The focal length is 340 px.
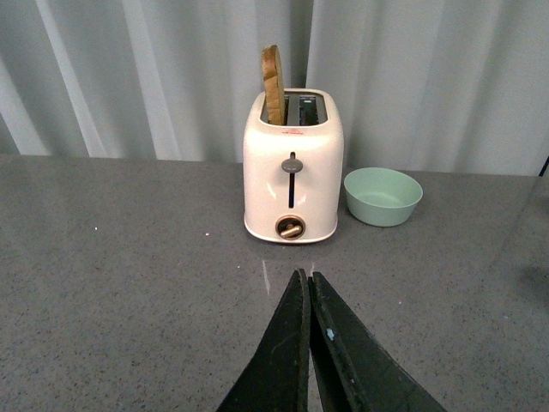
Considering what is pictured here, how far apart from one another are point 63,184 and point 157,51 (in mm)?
307

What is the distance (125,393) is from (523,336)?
1.339ft

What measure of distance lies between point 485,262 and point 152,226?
1.581ft

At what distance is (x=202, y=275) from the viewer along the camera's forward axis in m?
0.439

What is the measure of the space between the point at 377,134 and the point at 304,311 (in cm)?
62.3

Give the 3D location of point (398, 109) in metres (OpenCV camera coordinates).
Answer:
(0.221, -0.181, 0.607)

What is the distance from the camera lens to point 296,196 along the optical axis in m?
0.427

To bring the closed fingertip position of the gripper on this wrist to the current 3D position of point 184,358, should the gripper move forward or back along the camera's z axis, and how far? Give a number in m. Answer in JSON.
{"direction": "forward", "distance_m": 0.240}

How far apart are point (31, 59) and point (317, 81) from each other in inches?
20.86

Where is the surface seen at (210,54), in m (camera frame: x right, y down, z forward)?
(-0.113, -0.278, 0.607)

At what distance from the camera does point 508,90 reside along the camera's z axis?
583mm

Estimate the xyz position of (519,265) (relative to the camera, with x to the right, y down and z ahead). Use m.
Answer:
(0.330, 0.074, 0.456)

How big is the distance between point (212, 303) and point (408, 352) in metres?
0.220

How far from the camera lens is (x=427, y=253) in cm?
47.5

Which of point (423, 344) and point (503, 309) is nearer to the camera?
point (423, 344)

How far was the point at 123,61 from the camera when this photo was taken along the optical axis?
0.621 meters

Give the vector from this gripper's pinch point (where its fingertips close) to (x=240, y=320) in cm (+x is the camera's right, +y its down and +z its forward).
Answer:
(-4.6, 10.1, 27.9)

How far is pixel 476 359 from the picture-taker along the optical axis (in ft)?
1.117

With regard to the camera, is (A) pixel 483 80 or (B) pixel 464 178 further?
(B) pixel 464 178

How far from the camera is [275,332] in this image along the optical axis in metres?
0.072

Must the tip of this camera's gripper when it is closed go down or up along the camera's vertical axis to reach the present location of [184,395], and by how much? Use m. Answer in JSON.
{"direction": "down", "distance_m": 0.147}

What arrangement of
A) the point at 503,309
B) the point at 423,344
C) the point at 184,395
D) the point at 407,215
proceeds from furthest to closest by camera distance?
the point at 407,215
the point at 503,309
the point at 423,344
the point at 184,395

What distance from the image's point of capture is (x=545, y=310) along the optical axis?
39.2 centimetres

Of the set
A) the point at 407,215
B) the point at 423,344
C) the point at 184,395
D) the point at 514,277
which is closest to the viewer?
the point at 184,395

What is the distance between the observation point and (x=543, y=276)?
43.7 centimetres

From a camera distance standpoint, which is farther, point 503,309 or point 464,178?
point 464,178

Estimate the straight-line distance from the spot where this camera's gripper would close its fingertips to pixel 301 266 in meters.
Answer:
0.356
